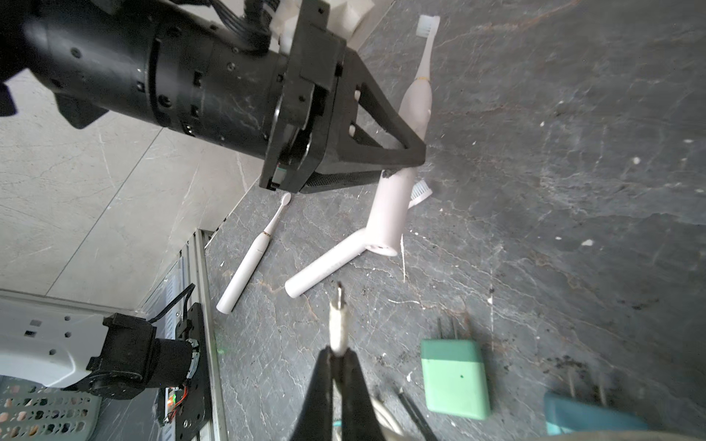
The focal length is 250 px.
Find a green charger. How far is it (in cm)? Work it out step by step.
Position in the image: (452, 360)
Edge pixels: (422, 374), (484, 366)
Apparent size = √((484 − 422)² + (374 − 366)²) = 63 px
Physical size ≈ 4.3 cm
Depth = focal length × physical size / apparent size = 250 × 4.3 / 63 = 17.1 cm
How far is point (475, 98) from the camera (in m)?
0.290
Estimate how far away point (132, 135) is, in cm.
47.9
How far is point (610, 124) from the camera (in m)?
0.203
